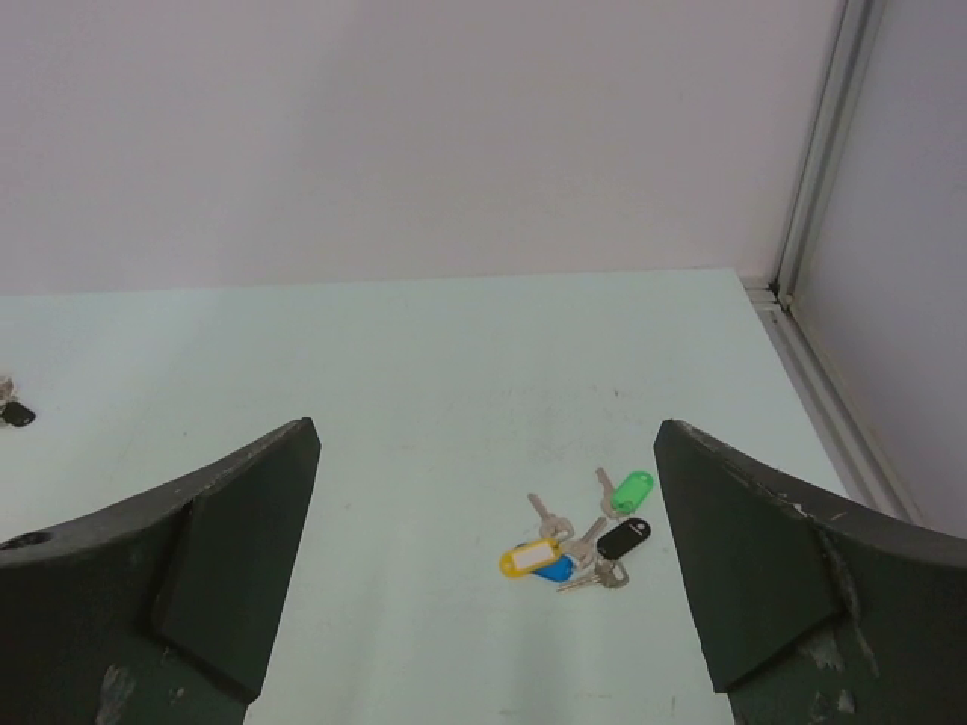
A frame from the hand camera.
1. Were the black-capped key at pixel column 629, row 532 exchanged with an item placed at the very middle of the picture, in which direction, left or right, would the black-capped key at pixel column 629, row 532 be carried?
left
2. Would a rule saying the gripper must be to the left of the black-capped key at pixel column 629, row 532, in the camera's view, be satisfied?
yes
